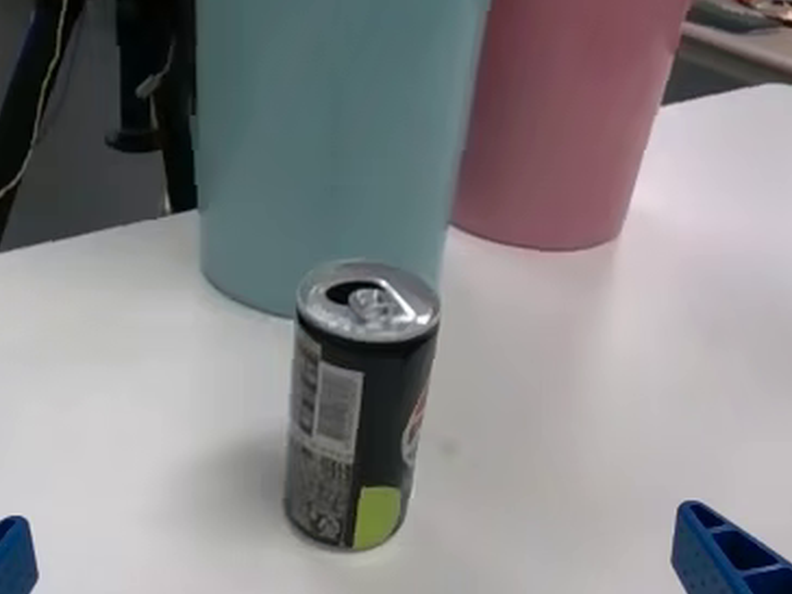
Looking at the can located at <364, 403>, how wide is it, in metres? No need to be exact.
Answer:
0.05 metres
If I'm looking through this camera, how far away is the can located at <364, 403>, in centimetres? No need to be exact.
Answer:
30 centimetres
